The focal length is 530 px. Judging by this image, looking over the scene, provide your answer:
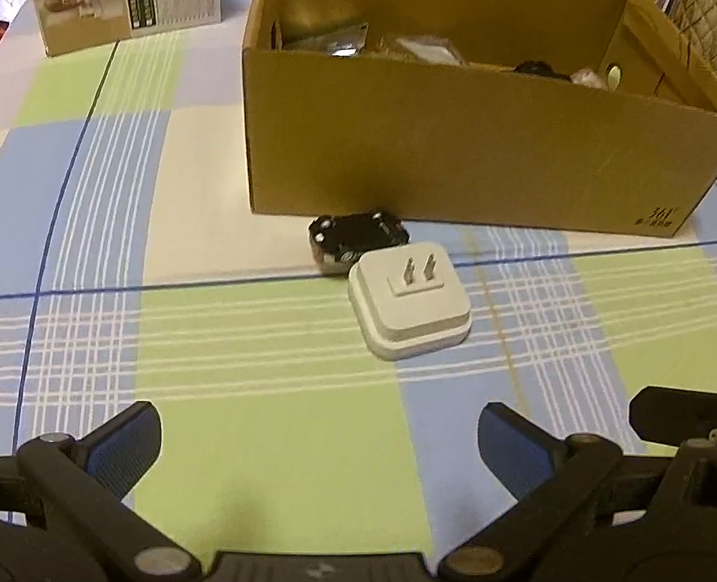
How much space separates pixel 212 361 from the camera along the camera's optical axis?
11.18 inches

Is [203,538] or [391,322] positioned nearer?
[203,538]

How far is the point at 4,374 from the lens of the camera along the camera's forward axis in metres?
0.26

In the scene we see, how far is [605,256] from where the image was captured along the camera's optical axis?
362 mm

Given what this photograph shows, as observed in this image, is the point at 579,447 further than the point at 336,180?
No

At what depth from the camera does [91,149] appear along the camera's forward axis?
358mm

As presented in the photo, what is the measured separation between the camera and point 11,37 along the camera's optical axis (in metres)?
0.43

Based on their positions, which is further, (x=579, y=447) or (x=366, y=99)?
(x=366, y=99)

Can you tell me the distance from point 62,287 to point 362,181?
198 millimetres

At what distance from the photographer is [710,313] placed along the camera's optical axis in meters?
0.34

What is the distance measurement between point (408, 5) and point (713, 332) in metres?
0.37

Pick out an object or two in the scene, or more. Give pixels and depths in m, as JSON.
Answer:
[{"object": "white plug adapter", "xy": [408, 309], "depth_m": 0.287}, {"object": "cardboard box", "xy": [479, 161], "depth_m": 0.306}]

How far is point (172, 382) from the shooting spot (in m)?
0.27

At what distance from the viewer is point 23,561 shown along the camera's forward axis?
5.1 cm

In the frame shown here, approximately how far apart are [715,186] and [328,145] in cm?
39.4

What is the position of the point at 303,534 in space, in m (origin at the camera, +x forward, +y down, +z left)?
(0.238, 0.118, 0.025)

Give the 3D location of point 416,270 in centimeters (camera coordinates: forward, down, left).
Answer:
(29.8, -1.1, -3.3)

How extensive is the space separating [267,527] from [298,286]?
0.14 m
